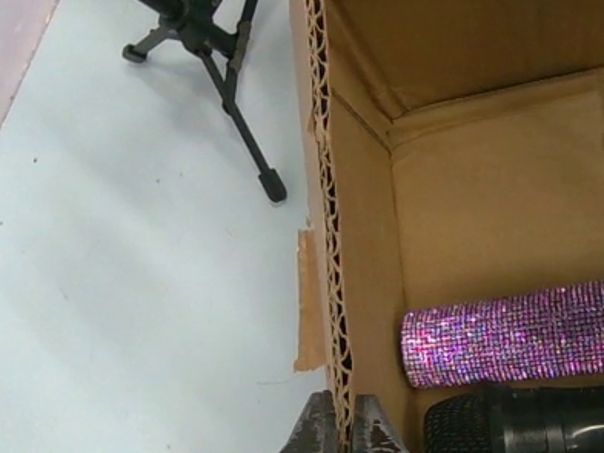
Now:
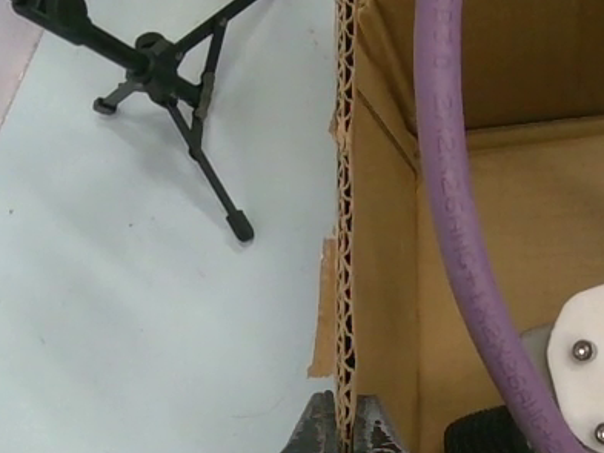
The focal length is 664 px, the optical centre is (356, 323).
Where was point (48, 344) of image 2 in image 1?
[70, 299]
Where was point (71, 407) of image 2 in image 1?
[92, 364]
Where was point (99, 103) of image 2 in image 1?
[128, 50]
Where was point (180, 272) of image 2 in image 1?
[208, 231]
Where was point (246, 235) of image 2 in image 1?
[278, 196]
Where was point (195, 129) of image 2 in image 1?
[229, 82]
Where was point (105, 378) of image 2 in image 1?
[128, 337]
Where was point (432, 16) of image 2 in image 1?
moved
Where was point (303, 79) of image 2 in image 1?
hidden
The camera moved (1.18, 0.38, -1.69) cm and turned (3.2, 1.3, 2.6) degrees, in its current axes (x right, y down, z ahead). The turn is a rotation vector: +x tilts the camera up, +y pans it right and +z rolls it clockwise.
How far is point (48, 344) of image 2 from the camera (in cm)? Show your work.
Same point in image 1: (70, 299)
Lens distortion: small
Without the rotation = (70, 299) rotated by (-3.2, -1.3, -2.6) degrees = (52, 350)
Shift in y = 350 − 344 = 6 px, too small to triangulate
Depth by eye ≈ 55.4 cm
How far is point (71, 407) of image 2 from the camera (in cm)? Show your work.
Same point in image 1: (92, 364)
Lens distortion: small
Without the rotation = (92, 364) rotated by (-3.2, -1.3, -2.6) degrees = (76, 414)
Shift in y = 414 − 407 = 7 px, too small to triangulate
Depth by eye ≈ 53.5 cm
